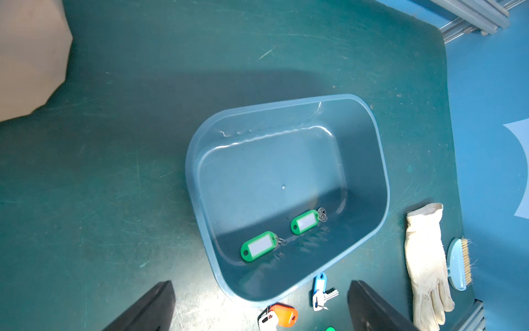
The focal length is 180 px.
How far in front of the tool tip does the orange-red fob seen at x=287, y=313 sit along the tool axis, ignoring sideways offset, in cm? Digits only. 7.7
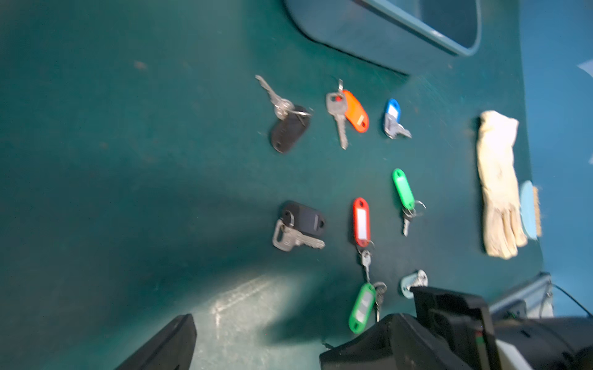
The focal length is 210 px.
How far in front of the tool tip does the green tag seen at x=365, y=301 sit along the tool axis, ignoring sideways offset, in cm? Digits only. 8.0
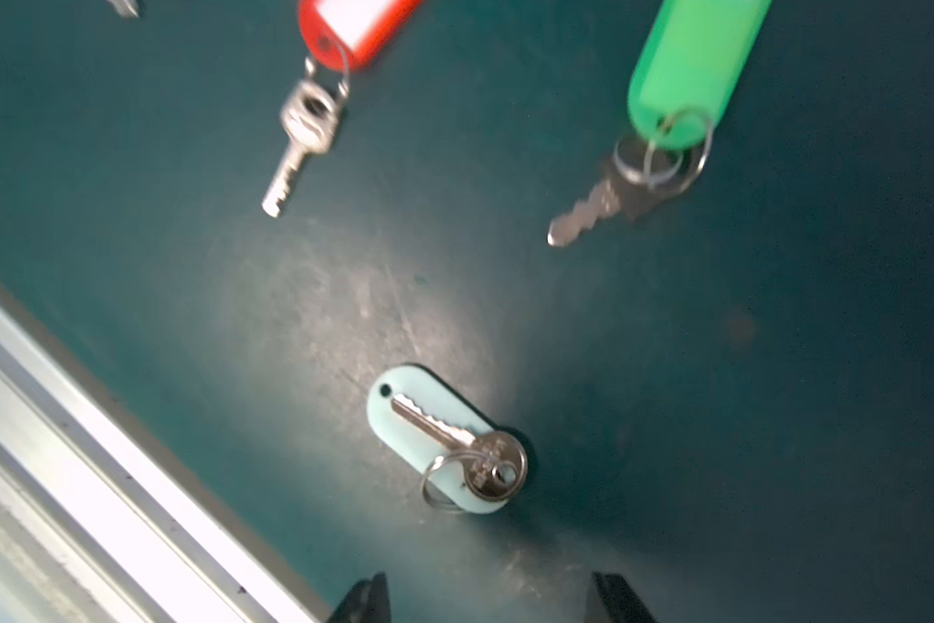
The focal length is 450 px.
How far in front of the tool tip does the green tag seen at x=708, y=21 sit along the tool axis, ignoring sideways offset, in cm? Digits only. 6.9
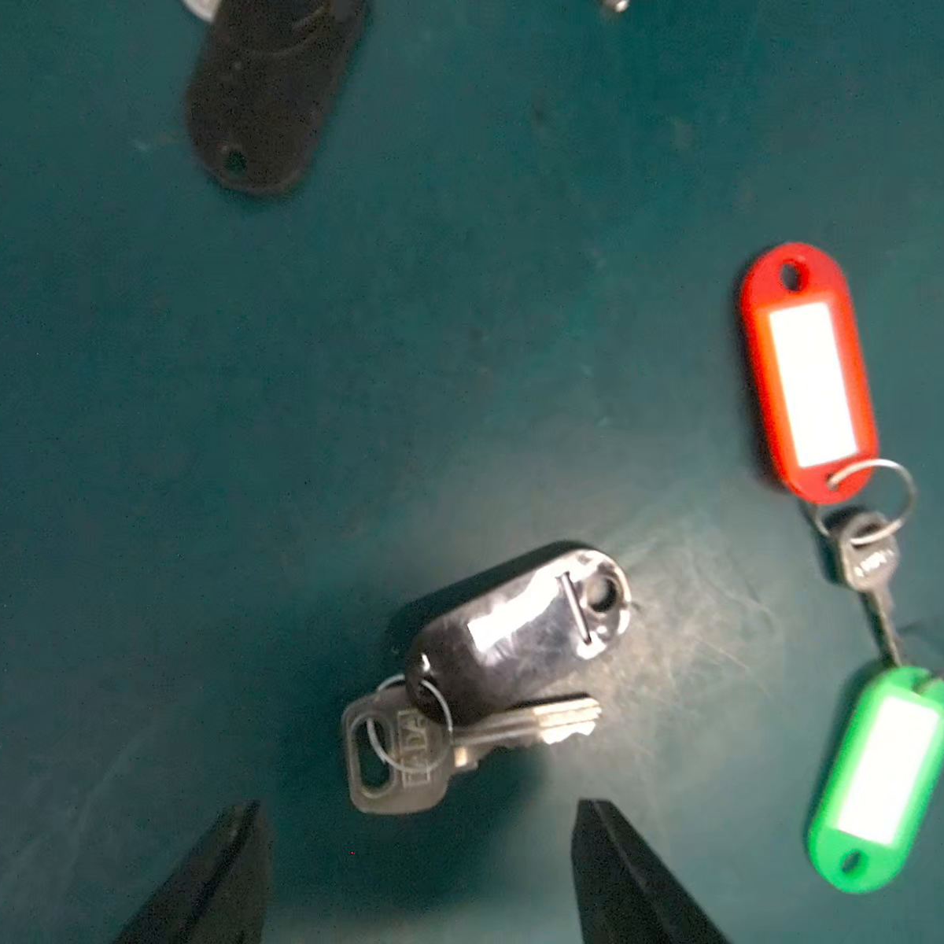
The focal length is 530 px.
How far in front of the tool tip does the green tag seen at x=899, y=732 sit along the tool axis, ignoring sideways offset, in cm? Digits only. 1.5
